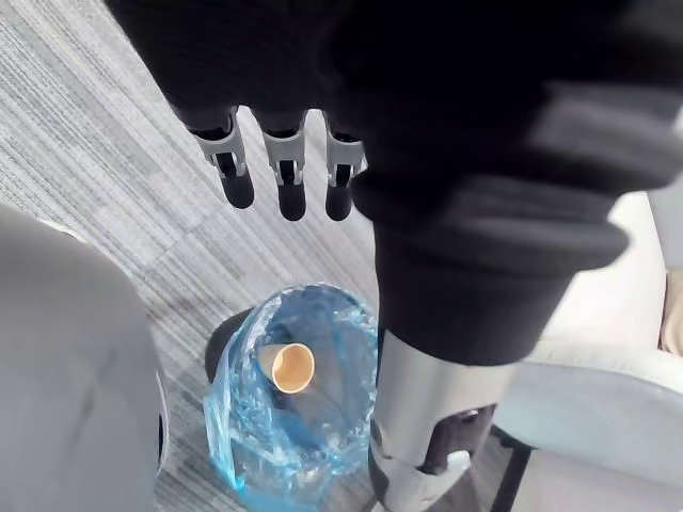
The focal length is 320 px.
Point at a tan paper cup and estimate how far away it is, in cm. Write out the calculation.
Location: (288, 365)
Endpoints: (286, 345), (286, 393)
Span in pixels = 393 - 345 = 48 px
Real span ~ 7.7 cm
Depth = focal length * real span / span in pixels = 320 * 7.7 / 48 = 51.3 cm
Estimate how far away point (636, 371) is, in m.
0.420
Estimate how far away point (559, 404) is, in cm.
59.9
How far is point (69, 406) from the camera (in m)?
0.147
